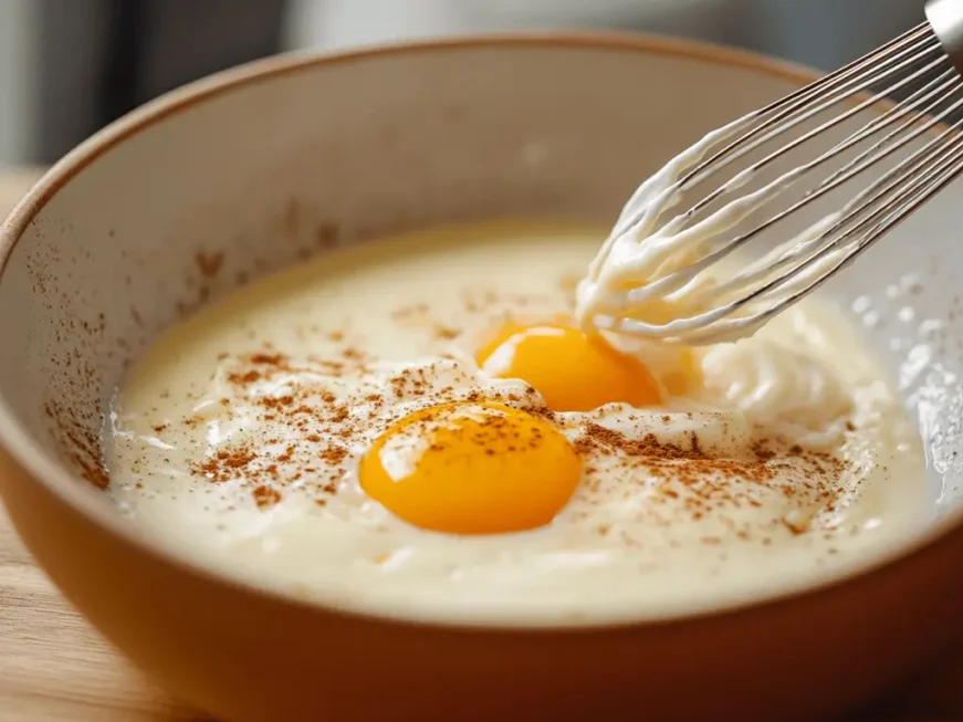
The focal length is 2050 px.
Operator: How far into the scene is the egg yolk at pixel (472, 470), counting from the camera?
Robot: The camera is 14.0 in from the egg yolk at pixel (472, 470).
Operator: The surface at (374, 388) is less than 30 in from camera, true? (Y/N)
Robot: Y
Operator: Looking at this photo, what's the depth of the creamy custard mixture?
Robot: Roughly 14.3 in from the viewpoint.
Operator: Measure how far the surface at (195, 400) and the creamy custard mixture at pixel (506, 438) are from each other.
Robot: Roughly 2.8 in.
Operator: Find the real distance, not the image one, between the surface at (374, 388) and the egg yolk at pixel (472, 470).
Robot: approx 1.9 in
